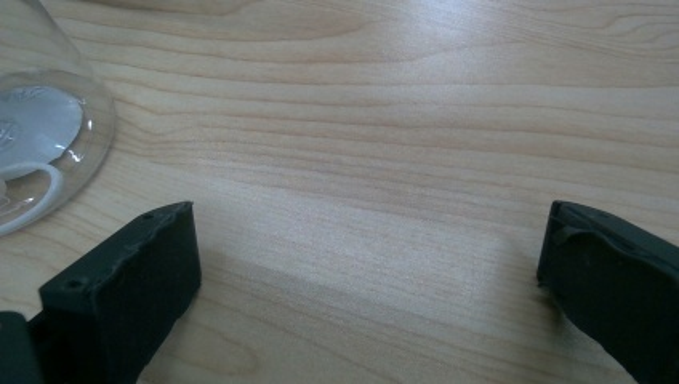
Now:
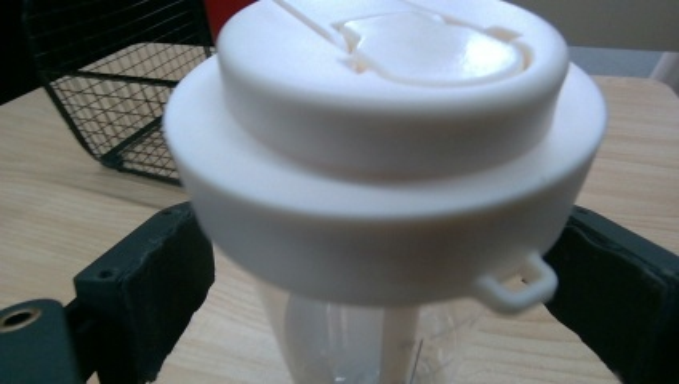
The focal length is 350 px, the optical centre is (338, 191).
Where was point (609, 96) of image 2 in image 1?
out of view
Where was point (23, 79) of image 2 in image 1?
out of view
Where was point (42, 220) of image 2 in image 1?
out of view
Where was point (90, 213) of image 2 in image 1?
out of view
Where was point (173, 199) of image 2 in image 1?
out of view
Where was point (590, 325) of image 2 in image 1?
on the gripper
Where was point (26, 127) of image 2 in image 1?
out of view
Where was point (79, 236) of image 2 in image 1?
out of view
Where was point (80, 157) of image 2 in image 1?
out of view
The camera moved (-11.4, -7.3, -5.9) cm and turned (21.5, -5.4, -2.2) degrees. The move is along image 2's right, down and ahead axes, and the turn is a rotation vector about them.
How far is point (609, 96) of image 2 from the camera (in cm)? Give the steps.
Match in image 1: out of view, so can't triangulate
Depth by eye ≈ 39.6 cm
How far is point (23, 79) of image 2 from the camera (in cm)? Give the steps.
Match in image 1: out of view, so can't triangulate
Depth by eye ≈ 96.9 cm
